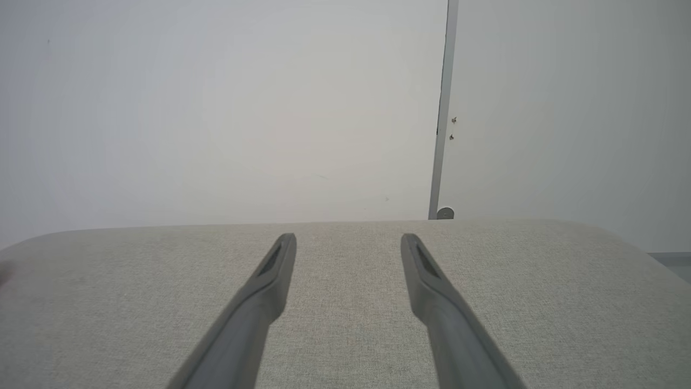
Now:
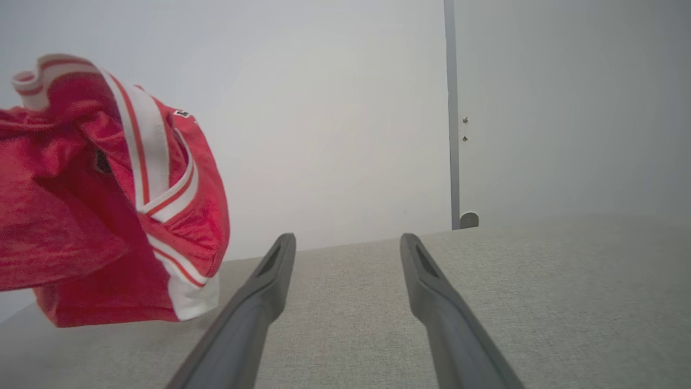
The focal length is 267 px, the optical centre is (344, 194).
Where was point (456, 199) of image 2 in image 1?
[436, 192]
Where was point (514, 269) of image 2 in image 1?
[471, 256]
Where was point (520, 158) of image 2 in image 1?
[499, 162]
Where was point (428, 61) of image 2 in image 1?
[427, 58]
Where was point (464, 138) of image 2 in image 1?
[451, 137]
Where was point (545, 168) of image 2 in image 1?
[520, 175]
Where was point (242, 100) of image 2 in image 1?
[243, 70]
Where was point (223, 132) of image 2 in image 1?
[221, 100]
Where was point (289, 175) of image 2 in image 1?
[281, 150]
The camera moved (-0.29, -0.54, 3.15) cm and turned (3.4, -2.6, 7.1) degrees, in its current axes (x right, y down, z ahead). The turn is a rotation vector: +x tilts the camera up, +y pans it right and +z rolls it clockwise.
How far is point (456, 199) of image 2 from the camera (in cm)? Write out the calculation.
In image 1: (436, 192)
Lens distortion: small
Corrected for the turn = (436, 192) rotated by (-3.4, 2.6, -7.1) degrees = (450, 196)
Shift in x = 450 − 456 = -6 px, too small to triangulate
Depth ≈ 58.2 cm
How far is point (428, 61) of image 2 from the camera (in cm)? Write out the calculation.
In image 1: (427, 58)
Lens distortion: small
Corrected for the turn = (427, 58) rotated by (-3.4, 2.6, -7.1) degrees = (421, 66)
Shift in x = 421 − 428 = -7 px, too small to triangulate
Depth ≈ 47.2 cm
